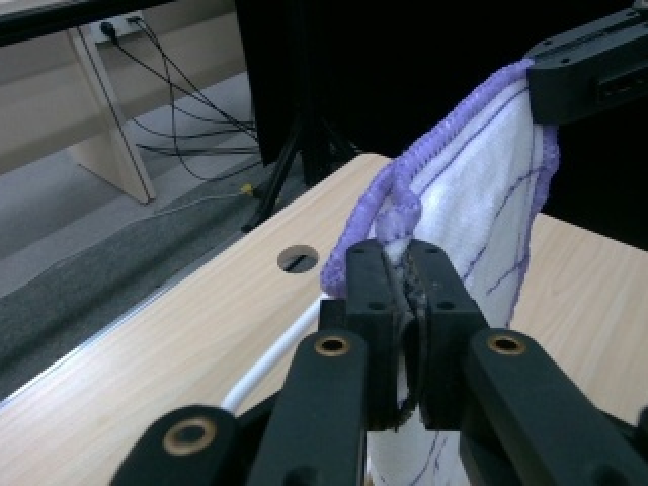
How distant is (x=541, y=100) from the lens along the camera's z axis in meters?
0.15

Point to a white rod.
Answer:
[272, 359]

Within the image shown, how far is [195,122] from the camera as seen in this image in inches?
85.87

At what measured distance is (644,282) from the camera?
0.45 meters

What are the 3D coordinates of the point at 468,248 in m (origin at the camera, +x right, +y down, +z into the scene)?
(0.045, 0.002, 0.133)

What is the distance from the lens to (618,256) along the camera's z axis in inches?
19.01

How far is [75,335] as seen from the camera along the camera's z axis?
4.174 feet

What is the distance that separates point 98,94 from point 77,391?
1278mm

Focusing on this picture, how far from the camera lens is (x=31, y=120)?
1340 mm

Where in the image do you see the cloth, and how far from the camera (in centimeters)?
(478,199), 14.0 centimeters

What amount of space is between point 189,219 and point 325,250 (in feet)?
3.94

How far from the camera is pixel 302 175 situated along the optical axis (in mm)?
1735

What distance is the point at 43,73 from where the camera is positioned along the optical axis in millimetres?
1317

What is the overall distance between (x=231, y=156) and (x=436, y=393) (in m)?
1.95

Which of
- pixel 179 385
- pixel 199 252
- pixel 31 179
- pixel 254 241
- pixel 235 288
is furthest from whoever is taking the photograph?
pixel 31 179

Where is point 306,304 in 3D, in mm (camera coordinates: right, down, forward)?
(-17, 66, 473)

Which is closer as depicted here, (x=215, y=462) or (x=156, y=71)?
(x=215, y=462)

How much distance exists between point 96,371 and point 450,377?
442 mm

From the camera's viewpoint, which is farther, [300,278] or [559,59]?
[300,278]
